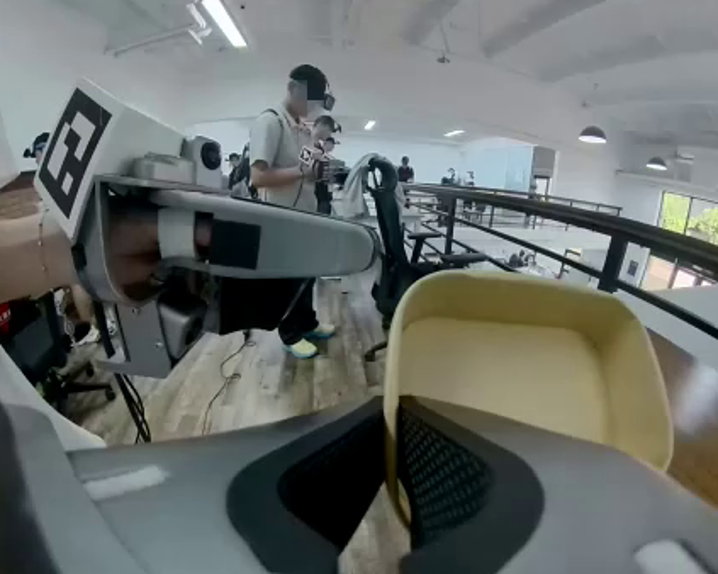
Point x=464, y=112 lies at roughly 371 centimetres from the camera.
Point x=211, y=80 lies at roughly 325 centimetres from the camera.
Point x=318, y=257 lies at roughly 12 centimetres from the camera.
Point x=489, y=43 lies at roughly 265 centimetres from the camera.
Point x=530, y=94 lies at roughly 333 centimetres from the camera.
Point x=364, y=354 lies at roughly 160 centimetres from the camera.
